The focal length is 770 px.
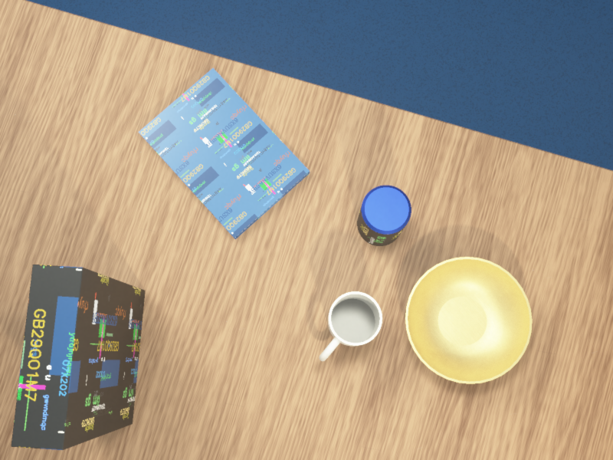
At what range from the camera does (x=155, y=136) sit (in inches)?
45.09

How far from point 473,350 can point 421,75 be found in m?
1.18

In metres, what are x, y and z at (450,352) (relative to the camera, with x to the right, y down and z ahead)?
(0.205, 0.174, 1.097)

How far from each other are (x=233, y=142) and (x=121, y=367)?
36.1 centimetres

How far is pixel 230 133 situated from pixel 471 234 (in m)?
0.39

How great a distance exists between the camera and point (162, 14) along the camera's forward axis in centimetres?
215.6

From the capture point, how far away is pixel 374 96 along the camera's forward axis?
2.11m

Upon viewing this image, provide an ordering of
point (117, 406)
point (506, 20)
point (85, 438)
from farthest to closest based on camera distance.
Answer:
point (506, 20) > point (117, 406) > point (85, 438)

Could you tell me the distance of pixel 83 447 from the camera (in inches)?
42.90

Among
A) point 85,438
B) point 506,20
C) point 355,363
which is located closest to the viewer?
point 85,438

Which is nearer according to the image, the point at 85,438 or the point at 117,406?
the point at 85,438

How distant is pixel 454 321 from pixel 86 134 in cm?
61.1

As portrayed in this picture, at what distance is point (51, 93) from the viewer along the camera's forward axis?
1173 millimetres

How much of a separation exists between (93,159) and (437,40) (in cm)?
126.1

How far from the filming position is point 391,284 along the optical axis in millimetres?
1120

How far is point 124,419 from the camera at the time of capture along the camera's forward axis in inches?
41.14

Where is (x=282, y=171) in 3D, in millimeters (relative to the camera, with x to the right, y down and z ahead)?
(-35, -86, 1134)

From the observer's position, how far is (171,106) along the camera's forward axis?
1.15 meters

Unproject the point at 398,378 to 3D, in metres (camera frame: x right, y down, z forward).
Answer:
(0.130, 0.211, 1.098)

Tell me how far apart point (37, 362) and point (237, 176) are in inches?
16.94

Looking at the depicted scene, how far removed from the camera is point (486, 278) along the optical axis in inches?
43.24

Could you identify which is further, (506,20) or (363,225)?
(506,20)

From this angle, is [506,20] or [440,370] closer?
[440,370]
